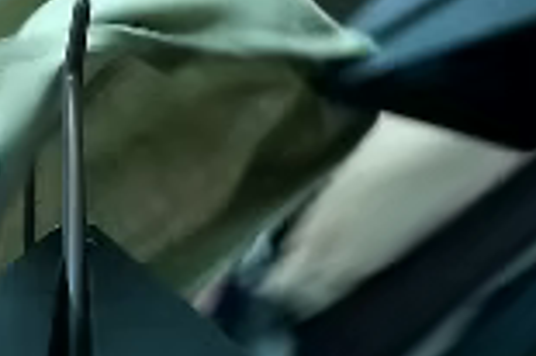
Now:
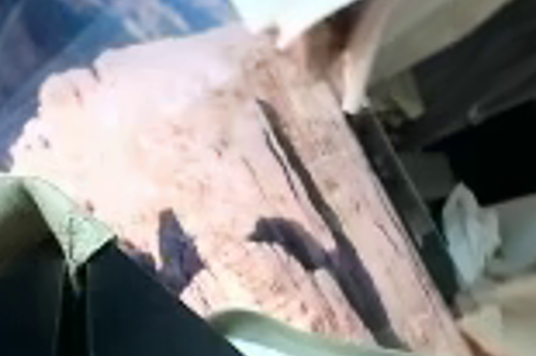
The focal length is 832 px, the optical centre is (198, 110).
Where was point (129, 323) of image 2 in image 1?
on the gripper
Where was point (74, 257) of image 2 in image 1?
moved
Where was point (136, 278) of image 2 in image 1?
on the gripper
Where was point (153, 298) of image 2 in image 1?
on the gripper
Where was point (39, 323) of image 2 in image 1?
on the gripper
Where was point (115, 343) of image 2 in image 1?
on the gripper
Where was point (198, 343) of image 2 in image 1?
on the gripper
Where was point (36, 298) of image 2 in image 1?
on the gripper
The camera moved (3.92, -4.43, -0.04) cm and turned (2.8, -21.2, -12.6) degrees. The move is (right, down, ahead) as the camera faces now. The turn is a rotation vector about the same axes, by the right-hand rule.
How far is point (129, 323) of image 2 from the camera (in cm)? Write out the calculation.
Match in image 1: it moves with the camera, so can't triangulate
Depth by eye ≈ 11.7 cm
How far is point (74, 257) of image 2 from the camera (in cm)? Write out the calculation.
Match in image 1: it moved, so can't triangulate
Depth by eye ≈ 14.3 cm
